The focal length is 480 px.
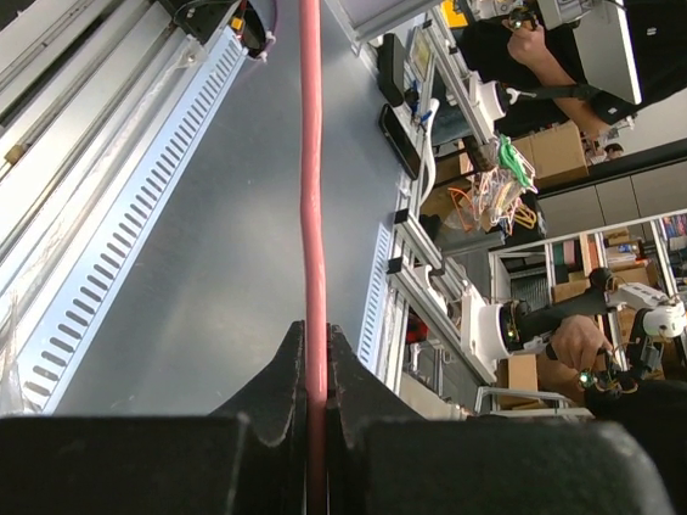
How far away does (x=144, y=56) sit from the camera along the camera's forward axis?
0.450 meters

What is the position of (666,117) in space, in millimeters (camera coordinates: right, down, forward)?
(3006, -1300, 4492)

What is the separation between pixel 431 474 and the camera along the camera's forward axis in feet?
0.102

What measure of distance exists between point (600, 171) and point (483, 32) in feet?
13.076

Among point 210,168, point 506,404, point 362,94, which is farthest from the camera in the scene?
point 506,404

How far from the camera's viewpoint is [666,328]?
2.952 ft

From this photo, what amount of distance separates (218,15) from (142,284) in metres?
0.336

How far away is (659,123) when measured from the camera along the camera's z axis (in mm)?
4522

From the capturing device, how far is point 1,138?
326 mm

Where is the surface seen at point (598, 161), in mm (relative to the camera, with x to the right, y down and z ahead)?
(2560, -963, 4829)

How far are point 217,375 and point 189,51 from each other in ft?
1.103

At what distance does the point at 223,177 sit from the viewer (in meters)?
0.502

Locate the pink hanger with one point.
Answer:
(311,214)

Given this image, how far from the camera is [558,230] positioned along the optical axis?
15.478 ft

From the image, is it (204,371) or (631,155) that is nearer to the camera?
(204,371)

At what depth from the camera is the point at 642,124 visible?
4607 mm

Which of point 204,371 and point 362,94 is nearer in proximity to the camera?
point 204,371

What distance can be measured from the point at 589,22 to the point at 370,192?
2.014 feet
